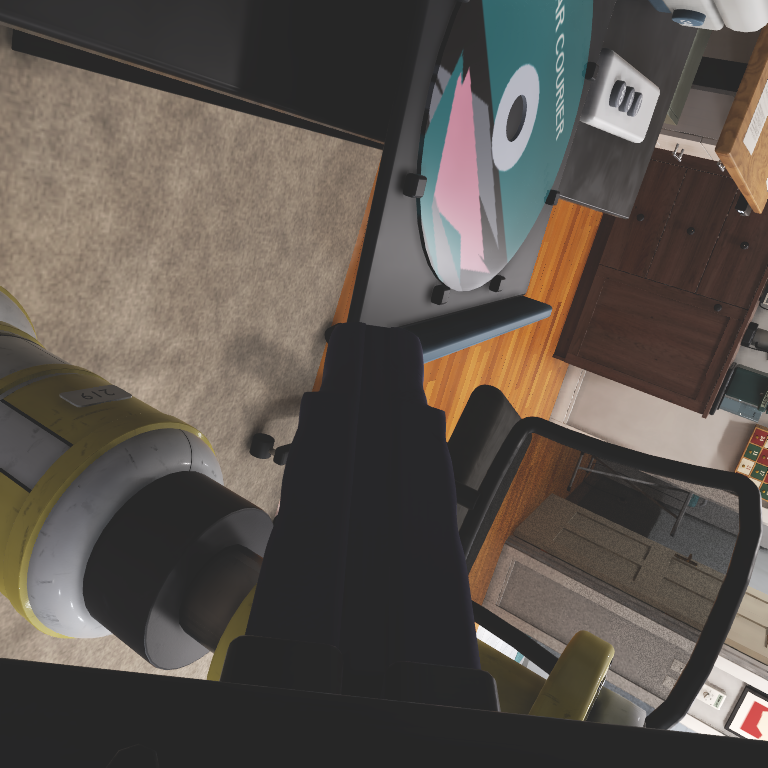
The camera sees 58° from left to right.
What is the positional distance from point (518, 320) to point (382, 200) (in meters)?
0.11

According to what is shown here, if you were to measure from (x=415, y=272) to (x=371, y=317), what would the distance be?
2.4 centimetres

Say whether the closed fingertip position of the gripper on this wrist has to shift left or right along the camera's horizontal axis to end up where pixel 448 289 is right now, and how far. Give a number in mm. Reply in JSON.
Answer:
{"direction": "right", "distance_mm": 24}

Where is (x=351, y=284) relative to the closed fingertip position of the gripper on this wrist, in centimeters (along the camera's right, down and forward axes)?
(-7.7, -23.8, 151.4)

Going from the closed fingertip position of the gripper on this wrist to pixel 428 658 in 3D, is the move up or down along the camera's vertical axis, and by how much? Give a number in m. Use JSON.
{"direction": "down", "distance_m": 0.038}

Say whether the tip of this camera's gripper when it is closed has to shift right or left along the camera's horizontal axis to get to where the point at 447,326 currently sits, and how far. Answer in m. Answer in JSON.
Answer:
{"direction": "right", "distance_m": 0.025}

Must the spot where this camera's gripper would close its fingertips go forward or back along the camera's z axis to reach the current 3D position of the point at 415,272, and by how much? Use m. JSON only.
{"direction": "forward", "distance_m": 0.044}

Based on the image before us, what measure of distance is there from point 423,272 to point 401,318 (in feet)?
0.05

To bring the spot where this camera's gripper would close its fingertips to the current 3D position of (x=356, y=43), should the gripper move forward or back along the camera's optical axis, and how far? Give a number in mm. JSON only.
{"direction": "forward", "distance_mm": 19}

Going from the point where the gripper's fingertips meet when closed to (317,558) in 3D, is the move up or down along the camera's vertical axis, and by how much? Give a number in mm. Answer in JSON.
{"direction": "down", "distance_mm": 30}

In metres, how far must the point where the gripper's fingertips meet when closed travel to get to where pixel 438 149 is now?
0.07

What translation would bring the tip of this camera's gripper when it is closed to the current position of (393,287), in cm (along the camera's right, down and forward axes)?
(0.5, -2.2, 3.6)

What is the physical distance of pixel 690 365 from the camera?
327.0cm

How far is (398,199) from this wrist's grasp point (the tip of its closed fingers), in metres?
0.05

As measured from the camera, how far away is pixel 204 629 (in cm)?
39.7

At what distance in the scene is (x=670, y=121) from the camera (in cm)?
202.2

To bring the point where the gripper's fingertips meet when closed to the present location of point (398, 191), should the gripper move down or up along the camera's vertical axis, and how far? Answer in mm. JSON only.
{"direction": "up", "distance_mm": 45}

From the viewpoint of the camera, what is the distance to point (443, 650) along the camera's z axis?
0.08 meters

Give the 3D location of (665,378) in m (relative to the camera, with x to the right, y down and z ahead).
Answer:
(1.370, -0.027, 3.335)

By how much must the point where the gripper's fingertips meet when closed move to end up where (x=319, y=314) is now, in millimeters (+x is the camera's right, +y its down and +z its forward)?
(-148, -156, 1437)
